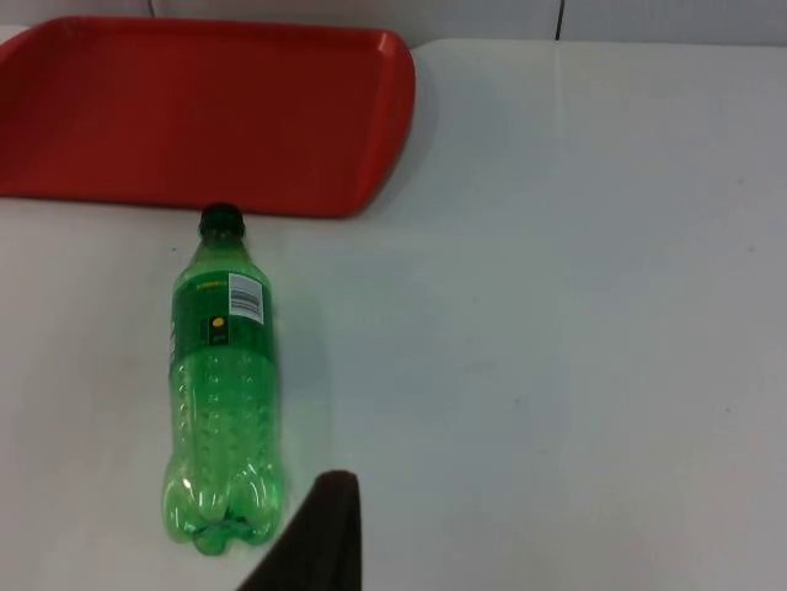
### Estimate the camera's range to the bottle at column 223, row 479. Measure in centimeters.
around 38.8 cm

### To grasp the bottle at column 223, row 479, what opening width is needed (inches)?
around 2.3 in

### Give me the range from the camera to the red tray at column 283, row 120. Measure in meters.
around 0.651 m

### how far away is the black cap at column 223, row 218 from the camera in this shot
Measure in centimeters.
around 51.6 cm

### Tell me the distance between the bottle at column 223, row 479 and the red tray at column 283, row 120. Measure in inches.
around 14.4 in

